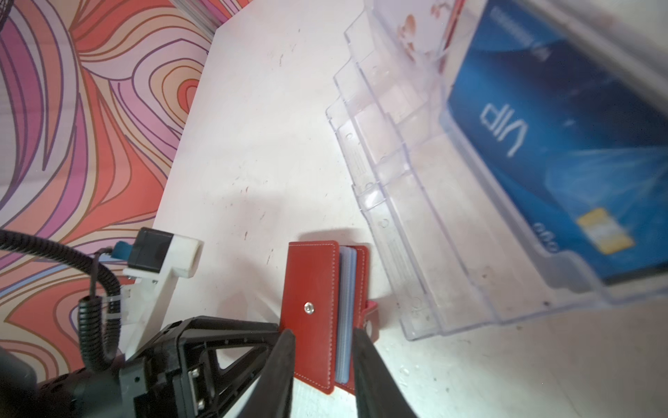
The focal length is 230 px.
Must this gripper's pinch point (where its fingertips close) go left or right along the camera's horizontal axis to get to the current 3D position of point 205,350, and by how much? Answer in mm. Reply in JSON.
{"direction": "left", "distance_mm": 83}

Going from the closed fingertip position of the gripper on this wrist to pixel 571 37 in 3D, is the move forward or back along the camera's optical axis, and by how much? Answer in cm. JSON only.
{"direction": "back", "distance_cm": 3.2}

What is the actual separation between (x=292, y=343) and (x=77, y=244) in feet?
1.897

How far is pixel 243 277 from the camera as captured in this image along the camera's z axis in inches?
11.21

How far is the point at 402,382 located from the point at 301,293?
94mm

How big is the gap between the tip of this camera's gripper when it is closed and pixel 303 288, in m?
0.110

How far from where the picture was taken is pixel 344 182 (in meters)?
0.234

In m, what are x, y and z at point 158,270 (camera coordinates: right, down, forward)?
(-0.127, 0.046, 0.183)

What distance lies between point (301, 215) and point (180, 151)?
40.3 centimetres

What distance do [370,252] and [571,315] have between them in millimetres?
119

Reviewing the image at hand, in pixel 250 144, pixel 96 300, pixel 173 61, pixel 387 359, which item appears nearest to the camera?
pixel 96 300

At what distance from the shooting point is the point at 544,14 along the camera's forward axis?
6.6cm

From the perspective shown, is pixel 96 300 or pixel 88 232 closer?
pixel 96 300

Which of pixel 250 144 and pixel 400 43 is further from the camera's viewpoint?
pixel 250 144

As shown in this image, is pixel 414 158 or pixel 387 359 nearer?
pixel 387 359

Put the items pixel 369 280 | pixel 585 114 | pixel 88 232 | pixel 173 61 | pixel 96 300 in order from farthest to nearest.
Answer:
pixel 173 61 → pixel 88 232 → pixel 369 280 → pixel 96 300 → pixel 585 114

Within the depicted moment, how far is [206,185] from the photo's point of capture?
40.5 centimetres

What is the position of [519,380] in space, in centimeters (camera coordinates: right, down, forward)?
(11.0, 8.9, 12.8)

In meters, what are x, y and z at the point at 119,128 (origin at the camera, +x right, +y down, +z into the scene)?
(-0.420, -0.157, 0.489)

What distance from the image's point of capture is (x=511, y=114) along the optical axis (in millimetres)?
85

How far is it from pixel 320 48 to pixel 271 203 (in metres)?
0.208

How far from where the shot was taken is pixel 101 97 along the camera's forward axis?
1.526 ft

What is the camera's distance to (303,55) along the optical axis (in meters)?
0.337

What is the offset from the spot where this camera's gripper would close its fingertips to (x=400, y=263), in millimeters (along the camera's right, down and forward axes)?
(63, -10, 87)

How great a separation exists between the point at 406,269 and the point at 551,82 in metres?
0.134

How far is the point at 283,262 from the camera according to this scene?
0.827 feet

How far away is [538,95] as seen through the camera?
74 millimetres
